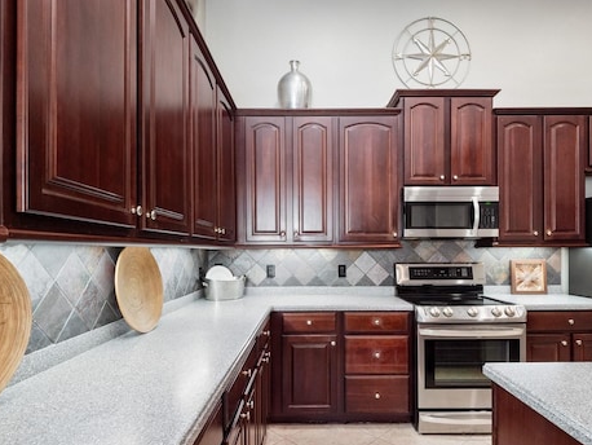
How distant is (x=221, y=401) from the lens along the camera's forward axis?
1.18 m

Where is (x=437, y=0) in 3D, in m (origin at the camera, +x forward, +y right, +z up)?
(3.38, 1.27, 1.97)

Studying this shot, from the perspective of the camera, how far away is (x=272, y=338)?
8.67 ft

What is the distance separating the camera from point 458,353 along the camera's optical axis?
2.54 m

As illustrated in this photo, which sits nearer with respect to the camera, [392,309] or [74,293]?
[74,293]

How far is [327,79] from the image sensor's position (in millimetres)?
3386

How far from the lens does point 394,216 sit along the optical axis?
293cm

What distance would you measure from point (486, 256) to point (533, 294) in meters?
0.48

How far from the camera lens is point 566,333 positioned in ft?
8.34

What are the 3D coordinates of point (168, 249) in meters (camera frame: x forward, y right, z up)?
(2.42, -0.81, -0.18)

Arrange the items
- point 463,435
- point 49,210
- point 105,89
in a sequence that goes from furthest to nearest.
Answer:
point 463,435, point 105,89, point 49,210

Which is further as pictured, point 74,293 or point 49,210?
point 74,293

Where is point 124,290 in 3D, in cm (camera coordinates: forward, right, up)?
(170, -77, -31)

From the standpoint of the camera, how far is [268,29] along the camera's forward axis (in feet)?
11.2

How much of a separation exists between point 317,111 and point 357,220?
0.92 m

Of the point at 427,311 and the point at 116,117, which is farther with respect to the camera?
the point at 427,311

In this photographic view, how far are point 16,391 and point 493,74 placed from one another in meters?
3.89

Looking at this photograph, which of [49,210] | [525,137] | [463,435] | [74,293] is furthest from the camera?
[525,137]

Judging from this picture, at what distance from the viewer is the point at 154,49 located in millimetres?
1401

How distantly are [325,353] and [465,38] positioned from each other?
3.00 m

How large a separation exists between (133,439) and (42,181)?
55cm

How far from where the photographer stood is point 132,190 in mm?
1206

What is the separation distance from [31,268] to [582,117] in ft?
12.3
